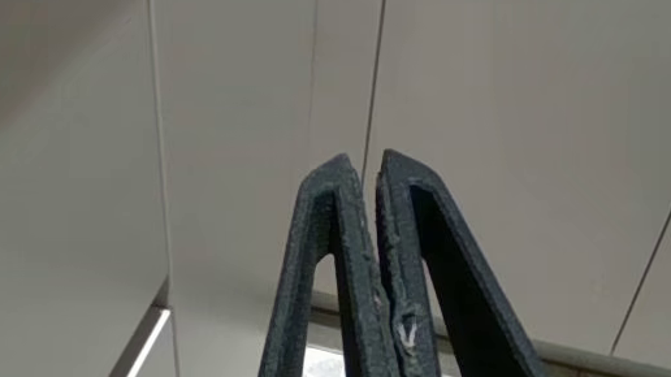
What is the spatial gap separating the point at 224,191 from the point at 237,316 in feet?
0.547

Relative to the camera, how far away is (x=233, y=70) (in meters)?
0.566

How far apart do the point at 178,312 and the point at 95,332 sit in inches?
5.37

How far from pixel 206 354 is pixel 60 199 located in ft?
1.042

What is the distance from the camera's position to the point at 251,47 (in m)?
0.594

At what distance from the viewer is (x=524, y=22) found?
78.8 cm

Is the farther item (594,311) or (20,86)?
(594,311)

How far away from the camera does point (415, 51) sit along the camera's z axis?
828mm

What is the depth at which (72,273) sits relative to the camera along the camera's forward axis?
1.293 ft

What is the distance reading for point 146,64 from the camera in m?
0.428

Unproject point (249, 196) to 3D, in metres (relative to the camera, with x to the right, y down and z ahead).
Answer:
(-0.072, 0.007, 0.671)

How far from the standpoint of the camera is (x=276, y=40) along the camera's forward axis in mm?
654

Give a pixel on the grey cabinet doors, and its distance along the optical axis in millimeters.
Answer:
(571, 38), 786 millimeters

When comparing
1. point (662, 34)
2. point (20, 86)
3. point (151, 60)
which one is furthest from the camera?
point (662, 34)

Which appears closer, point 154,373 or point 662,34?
point 154,373

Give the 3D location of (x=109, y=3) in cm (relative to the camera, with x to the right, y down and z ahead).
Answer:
(-10.2, -8.2, 37.5)

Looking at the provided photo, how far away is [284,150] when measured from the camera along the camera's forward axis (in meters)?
0.753

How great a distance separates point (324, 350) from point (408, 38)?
1.477ft
